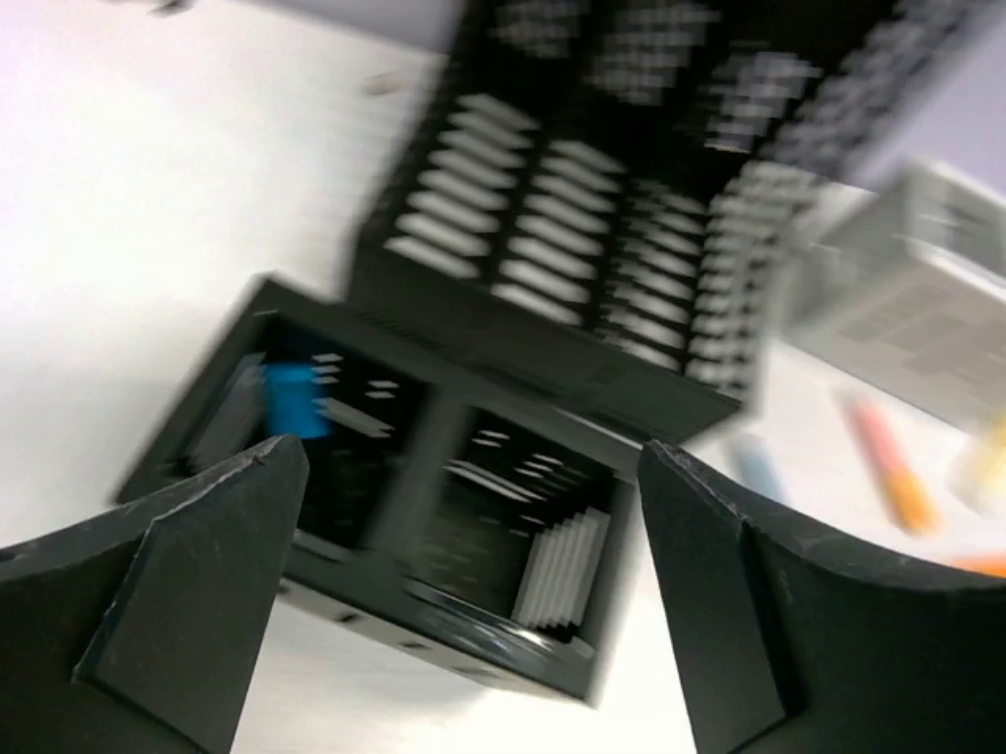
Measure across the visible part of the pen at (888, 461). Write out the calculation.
Real span ~ 11.2 cm
Edges: (858, 400), (924, 532)
Span in pixels = sqrt((924 - 858)**2 + (532 - 400)**2) = 148 px
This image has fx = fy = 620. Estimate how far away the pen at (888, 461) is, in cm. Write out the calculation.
Depth = focal length * real span / span in pixels = 620 * 11.2 / 148 = 46.9 cm
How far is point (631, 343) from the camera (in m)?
0.46
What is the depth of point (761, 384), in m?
0.49
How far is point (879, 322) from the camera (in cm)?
47.0
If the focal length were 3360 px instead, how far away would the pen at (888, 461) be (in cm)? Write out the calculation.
Depth = focal length * real span / span in pixels = 3360 * 11.2 / 148 = 254.3 cm
